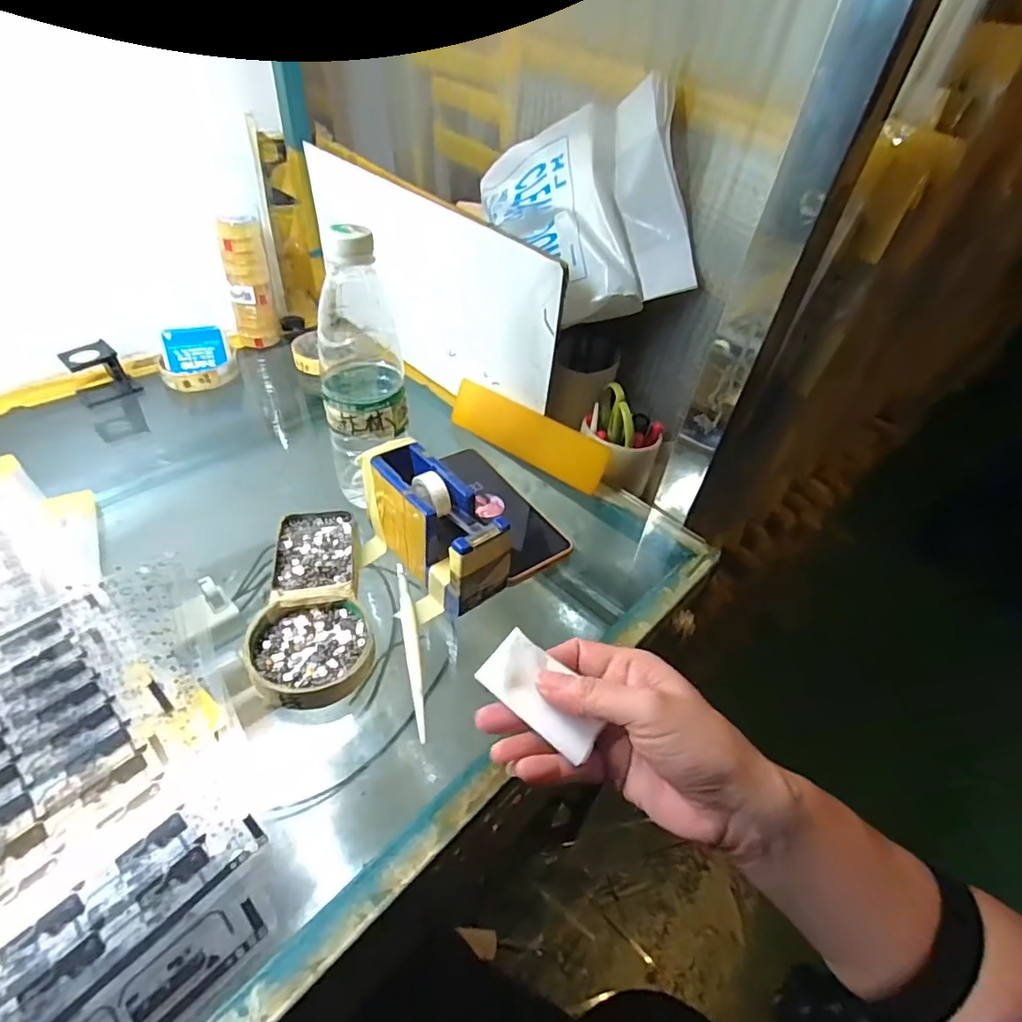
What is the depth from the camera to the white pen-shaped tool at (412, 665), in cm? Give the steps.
Edges: (396, 564), (426, 742)
True span across the view: about 12.9 cm
Span in the image = sqrt((426 - 396)^2 + (742 - 564)^2) = 181 px
Focal length: about 540 px
Distance = focal length * true span / span in the image = 540 * 12.9 / 181 = 38.5 cm
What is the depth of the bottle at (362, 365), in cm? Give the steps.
Edges: (340, 224), (364, 507)
True span across the view: about 22.4 cm
Span in the image = sqrt((364 - 340)^2 + (507 - 224)^2) = 284 px
Distance = focal length * true span / span in the image = 540 * 22.4 / 284 = 42.6 cm
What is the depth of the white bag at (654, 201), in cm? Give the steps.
Edges: (640, 82), (666, 296)
True span across the view: about 18.8 cm
Span in the image = sqrt((666 - 640)^2 + (296 - 82)^2) = 216 px
Distance = focal length * true span / span in the image = 540 * 18.8 / 216 = 47.0 cm
